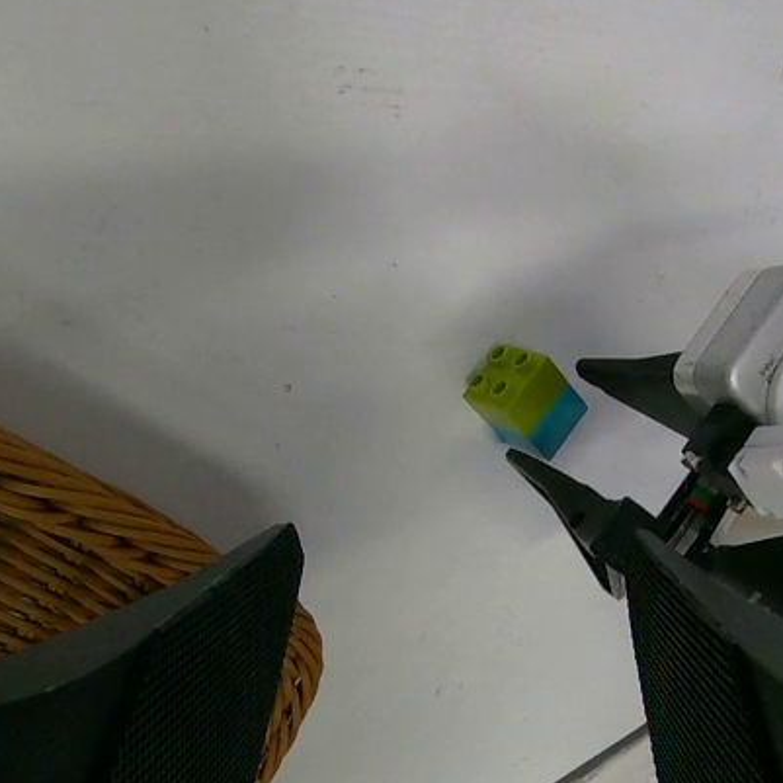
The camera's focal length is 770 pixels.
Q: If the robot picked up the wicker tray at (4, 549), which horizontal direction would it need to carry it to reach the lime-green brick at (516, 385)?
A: right
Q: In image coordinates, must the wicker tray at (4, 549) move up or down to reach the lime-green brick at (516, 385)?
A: up
